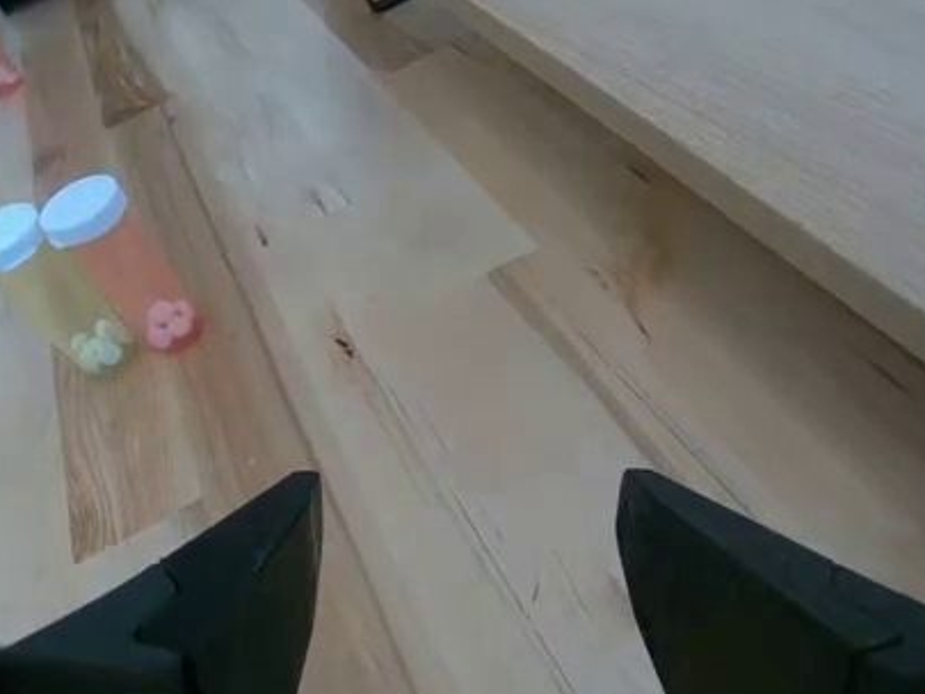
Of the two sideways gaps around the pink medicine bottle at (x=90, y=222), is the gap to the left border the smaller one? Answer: yes
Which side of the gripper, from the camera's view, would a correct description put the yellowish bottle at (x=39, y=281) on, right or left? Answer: left
